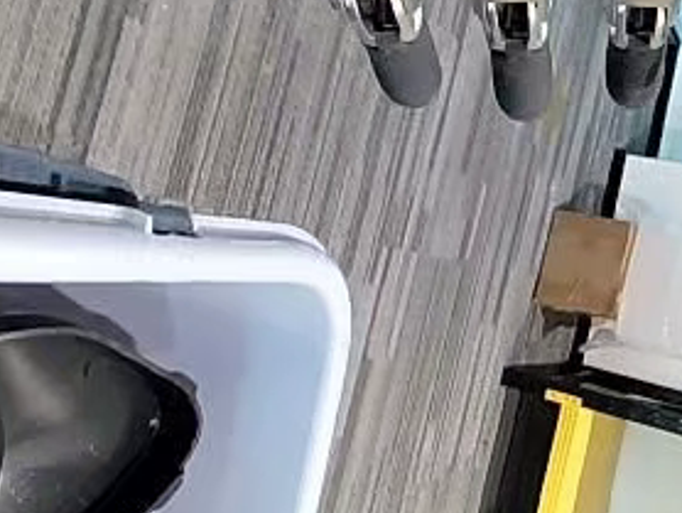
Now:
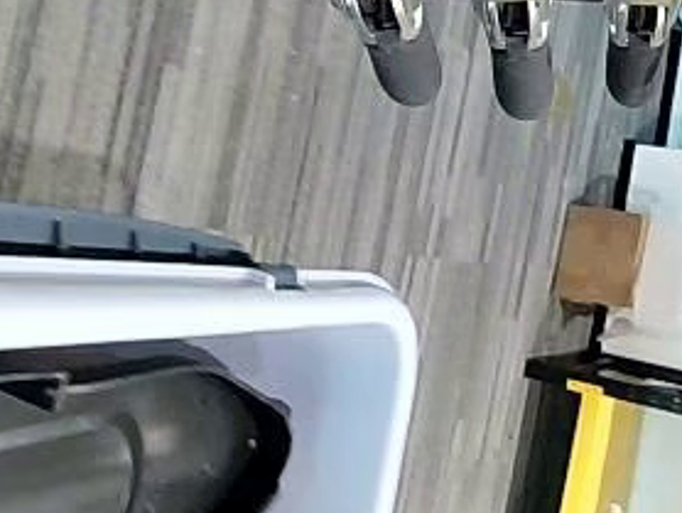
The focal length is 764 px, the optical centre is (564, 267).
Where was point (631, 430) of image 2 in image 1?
[610, 444]
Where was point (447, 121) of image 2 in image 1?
[432, 110]
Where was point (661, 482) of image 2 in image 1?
[638, 501]
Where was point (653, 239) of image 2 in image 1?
[640, 247]
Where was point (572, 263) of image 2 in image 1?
[556, 270]
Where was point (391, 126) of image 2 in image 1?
[371, 108]
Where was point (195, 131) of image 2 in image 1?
[156, 91]
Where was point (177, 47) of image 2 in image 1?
[141, 0]
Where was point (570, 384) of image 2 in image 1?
[548, 394]
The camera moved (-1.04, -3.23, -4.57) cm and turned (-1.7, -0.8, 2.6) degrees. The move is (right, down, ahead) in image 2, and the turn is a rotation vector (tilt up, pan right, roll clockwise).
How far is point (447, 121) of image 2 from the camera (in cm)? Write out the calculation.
Match in image 1: (432, 110)
Lens distortion: small
Corrected for the turn = (432, 110) rotated by (1.7, 0.8, -2.6) degrees = (435, 93)
Disparity in y = 93 - 121 = -28 px
Pixels from centre = 93 - 267 = -174 px
Depth = (focal length * move down - pixels from centre * move ahead) / disparity = (764 * (-3.23) - (-174) * (-4.57)) / (-28) = (-2467.72 - 795.18) / (-28) = -3262.9 / (-28) = 116.5 cm
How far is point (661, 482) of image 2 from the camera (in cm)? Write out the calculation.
Match in image 1: (638, 501)
Lens distortion: small
Corrected for the turn = (638, 501) rotated by (1.7, 0.8, -2.6) degrees = (658, 473)
Disparity in y = 473 - 482 = -9 px, too small to triangulate
Depth ~ 172.7 cm
